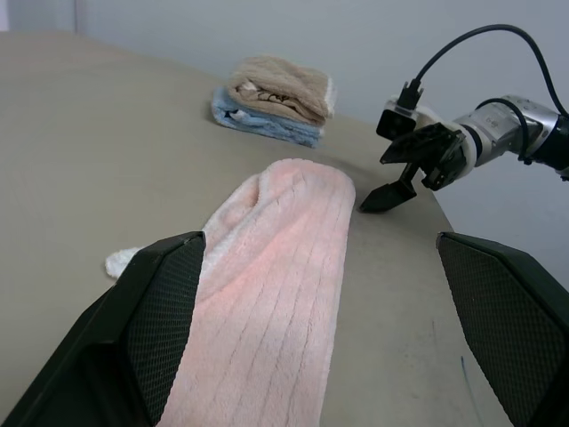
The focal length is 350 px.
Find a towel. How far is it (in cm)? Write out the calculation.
Pixel: (269, 84)
Edge pixels: (232, 75), (335, 101)
Apparent span = sqrt((335 - 232)^2 + (101 - 75)^2) = 106 px
Real span ≈ 13.6 cm
Depth = focal length * real span / apparent span = 350 * 13.6 / 106 = 44.9 cm
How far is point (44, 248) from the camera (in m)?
0.211
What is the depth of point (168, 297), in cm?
7.5
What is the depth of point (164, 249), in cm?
7.9
